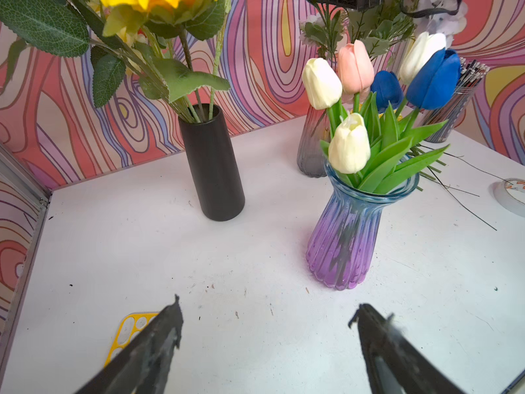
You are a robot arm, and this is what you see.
**what move, relative to the hand itself, reaches the pink tulip
No need to be exact. Tell me briefly.**
You'd move 9 cm right, 9 cm up and 18 cm forward.

**How far left or right should I steer the arm to line up with the purple vase at (342, 240)? No need to be exact. Tell me briefly.**
Looks like 10 cm right.

**How far is the purple vase at (342, 240) in front of your fingers, counting only the direction they point? No need to be exact. Tell me briefly.**
The purple vase at (342, 240) is 18 cm ahead.

